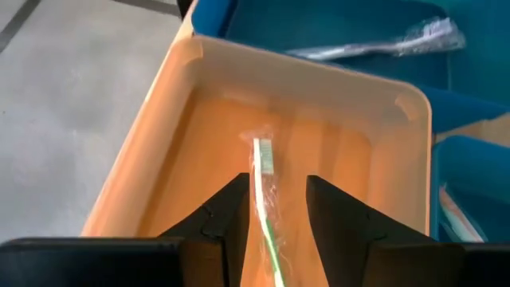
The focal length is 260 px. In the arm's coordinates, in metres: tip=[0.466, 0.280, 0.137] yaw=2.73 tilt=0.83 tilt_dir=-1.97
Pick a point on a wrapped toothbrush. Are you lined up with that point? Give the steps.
Wrapped toothbrush: at (264, 198)
Going straight down, the gripper lands at: (272, 228)
Error right in the image ≈ -0.005 m
Error up in the image ≈ 0.022 m
Image right, in the arm's axes = (cos(yaw), sin(yaw)) = (cos(2.73), sin(2.73)) = (-0.916, 0.400)
Image up, in the arm's axes = (-sin(yaw), cos(yaw)) = (-0.400, -0.916)
Move = error right × image right + error up × image up = -0.005 × (-0.916, 0.400) + 0.022 × (-0.400, -0.916) = (-0.004, -0.022) m
New position = tip + move = (0.466, 0.280) + (-0.004, -0.022) = (0.462, 0.258) m
Length of the move = √((-0.004)² + (-0.022)²) = 0.022 m
Lined up (within 0.02 m)? 0.022 ≥ 0.02, so no
